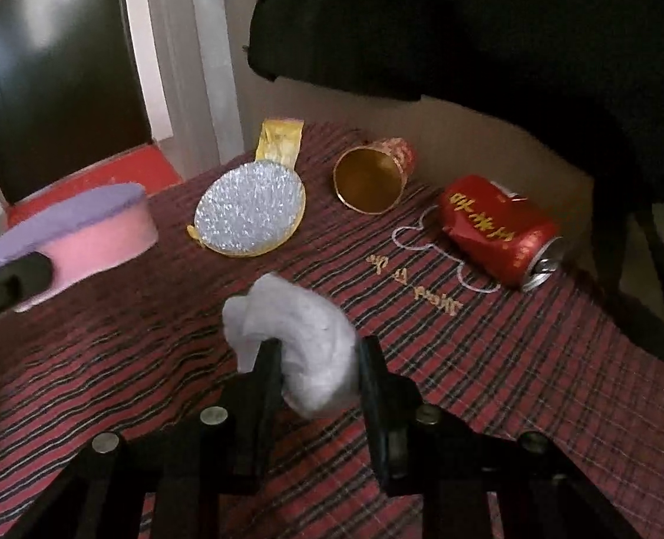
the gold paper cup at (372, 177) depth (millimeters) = 325
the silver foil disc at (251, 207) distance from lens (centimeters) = 31.4
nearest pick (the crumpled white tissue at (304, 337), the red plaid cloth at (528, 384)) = crumpled white tissue
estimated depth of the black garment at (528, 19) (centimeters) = 18.4
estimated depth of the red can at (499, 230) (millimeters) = 246
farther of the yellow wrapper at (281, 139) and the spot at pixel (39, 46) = spot at pixel (39, 46)
